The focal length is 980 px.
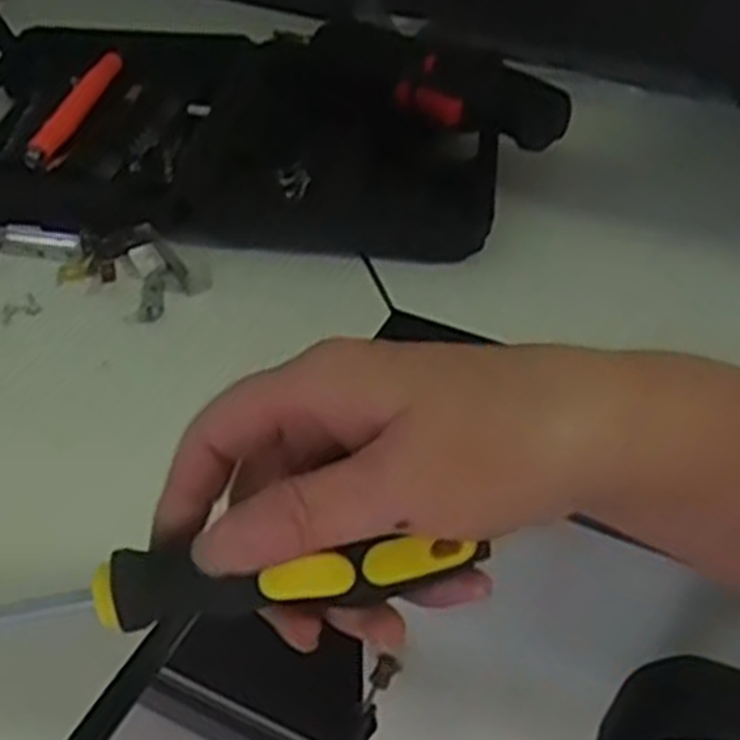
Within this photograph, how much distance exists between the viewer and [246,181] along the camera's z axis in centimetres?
58.4

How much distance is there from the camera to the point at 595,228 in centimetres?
59.4

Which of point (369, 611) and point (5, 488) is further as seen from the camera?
point (5, 488)

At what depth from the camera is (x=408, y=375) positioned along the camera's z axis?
9.33 inches

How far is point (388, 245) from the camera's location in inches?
21.41

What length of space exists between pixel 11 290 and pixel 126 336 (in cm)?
7.8

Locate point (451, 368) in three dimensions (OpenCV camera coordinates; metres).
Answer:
(0.020, 0.000, 0.239)

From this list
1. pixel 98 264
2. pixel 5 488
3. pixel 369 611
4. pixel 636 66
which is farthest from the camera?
pixel 636 66

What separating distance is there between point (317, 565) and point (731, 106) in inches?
20.11

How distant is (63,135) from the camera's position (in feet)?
1.917

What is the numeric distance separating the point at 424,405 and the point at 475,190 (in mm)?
334

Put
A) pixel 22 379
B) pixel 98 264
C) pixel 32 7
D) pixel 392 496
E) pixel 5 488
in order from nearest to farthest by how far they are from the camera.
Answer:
pixel 392 496
pixel 5 488
pixel 22 379
pixel 98 264
pixel 32 7

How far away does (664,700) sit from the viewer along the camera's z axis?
0.509 m

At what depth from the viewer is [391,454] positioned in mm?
230

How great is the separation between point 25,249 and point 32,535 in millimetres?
198

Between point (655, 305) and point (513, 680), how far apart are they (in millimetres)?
309

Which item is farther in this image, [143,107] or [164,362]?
[143,107]

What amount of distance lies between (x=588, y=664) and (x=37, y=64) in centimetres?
58.5

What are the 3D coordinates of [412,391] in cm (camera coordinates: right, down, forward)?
(1.0, 0.5, 23.3)

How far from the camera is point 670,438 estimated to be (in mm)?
274

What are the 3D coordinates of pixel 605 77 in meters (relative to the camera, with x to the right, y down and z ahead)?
(0.162, -0.200, 0.682)

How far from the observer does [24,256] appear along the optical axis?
1.775 feet
